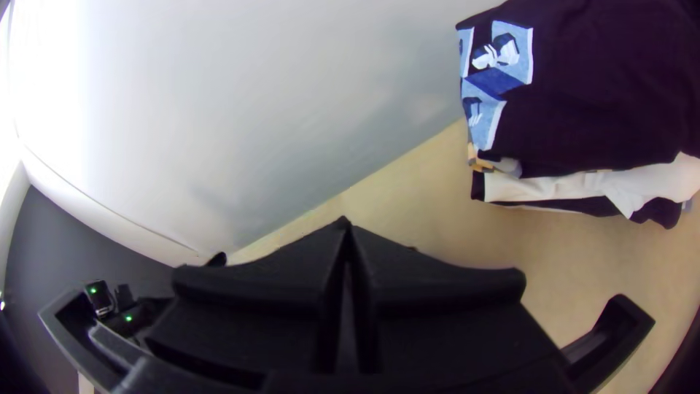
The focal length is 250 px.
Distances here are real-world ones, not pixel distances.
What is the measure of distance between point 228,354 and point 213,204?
81.7 centimetres

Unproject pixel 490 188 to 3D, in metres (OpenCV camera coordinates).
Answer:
(0.135, 0.021, 0.216)

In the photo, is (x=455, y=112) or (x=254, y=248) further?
(x=254, y=248)

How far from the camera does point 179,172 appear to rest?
1.941ft

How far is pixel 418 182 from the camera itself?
39.0 cm

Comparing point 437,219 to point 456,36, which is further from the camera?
point 456,36

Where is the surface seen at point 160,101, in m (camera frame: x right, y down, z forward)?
(-0.416, -0.144, 0.419)

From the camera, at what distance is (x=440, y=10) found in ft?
1.16

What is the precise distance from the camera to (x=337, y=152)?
595mm

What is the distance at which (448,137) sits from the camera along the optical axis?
38.7cm

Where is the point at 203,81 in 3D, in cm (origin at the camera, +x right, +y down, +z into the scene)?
(-28.8, -16.8, 40.9)

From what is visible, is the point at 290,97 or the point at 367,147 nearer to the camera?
the point at 290,97

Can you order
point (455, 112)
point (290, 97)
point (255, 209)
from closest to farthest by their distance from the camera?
point (290, 97)
point (455, 112)
point (255, 209)

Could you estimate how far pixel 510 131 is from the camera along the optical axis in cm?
14.5

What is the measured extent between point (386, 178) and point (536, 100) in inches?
12.41

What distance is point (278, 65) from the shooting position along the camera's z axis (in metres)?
0.41

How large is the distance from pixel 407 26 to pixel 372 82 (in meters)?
0.13

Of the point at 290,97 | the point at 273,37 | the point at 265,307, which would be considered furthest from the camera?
the point at 290,97

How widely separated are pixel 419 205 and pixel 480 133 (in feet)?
0.72

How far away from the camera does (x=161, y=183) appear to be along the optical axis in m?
0.62

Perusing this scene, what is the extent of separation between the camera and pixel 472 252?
27.9 centimetres

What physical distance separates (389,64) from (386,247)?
1.400 feet

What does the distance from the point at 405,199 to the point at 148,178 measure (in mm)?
752
